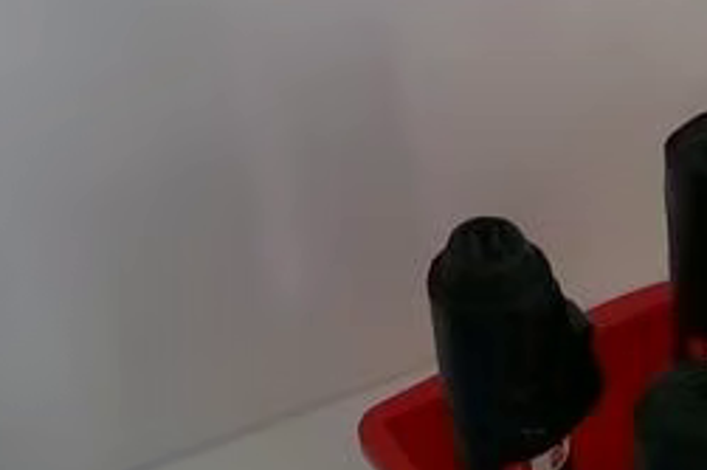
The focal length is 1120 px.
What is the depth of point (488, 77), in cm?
48.8
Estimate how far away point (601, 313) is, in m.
0.441
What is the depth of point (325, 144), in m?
0.463
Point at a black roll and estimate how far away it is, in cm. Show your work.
Location: (514, 344)
Opposite edges: (459, 441), (581, 418)
Size in pixels = sqrt((581 - 459)^2 + (441 - 418)^2) = 124 px
Physical size: about 3.7 cm
Distance = focal length * physical size / size in pixels = 1120 * 3.7 / 124 = 33.4 cm
